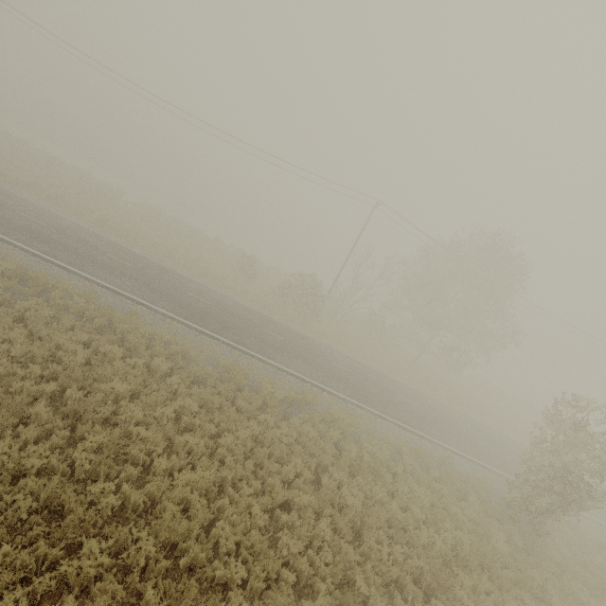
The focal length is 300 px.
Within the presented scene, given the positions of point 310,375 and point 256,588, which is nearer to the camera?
point 256,588

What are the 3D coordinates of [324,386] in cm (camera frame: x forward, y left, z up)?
(1577, -111, -436)

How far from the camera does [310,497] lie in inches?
325

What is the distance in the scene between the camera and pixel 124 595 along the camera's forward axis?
5086mm

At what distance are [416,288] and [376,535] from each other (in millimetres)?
21005

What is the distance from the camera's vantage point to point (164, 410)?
337 inches

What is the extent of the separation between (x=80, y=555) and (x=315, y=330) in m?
20.5

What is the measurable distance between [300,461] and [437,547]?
472 centimetres

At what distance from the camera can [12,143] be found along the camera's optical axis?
31047 mm

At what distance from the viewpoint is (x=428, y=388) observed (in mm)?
25812

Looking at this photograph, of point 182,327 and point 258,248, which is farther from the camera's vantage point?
point 258,248

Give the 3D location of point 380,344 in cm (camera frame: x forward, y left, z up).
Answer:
(3219, -820, -438)

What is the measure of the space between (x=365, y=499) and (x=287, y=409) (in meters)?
4.23

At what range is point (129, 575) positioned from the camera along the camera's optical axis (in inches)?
213

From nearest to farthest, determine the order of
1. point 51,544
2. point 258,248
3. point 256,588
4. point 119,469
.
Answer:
point 51,544 < point 256,588 < point 119,469 < point 258,248

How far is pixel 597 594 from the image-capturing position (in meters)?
11.1

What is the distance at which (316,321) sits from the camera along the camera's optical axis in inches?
1102

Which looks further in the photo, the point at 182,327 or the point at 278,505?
the point at 182,327

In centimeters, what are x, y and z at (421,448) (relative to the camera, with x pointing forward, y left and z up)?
(1380, -541, -662)

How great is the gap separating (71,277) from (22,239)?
3493 mm

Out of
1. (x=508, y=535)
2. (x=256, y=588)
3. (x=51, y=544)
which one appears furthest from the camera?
(x=508, y=535)

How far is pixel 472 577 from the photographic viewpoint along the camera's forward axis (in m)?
8.97
